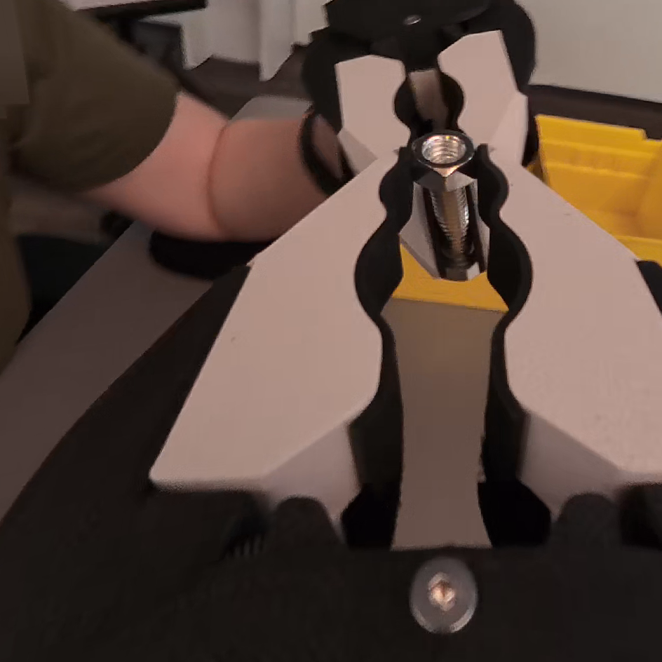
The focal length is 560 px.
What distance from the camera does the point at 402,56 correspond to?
0.209 metres

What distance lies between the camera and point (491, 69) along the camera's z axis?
17.7 centimetres

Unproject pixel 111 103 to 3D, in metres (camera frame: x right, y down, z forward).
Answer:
(-0.146, -0.160, 0.399)

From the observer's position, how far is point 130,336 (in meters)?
0.465

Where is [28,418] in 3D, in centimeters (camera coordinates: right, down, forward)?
(-17.8, 4.3, 41.9)

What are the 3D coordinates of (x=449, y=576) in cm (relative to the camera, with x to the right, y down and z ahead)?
(1.2, 2.2, 5.8)

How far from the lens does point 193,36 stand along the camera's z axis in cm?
255.6

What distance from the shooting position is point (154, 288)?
0.501m

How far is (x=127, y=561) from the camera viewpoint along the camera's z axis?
69mm

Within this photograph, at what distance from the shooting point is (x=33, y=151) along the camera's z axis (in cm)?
40.1

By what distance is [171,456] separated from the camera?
76 millimetres

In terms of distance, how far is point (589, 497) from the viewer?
0.203ft
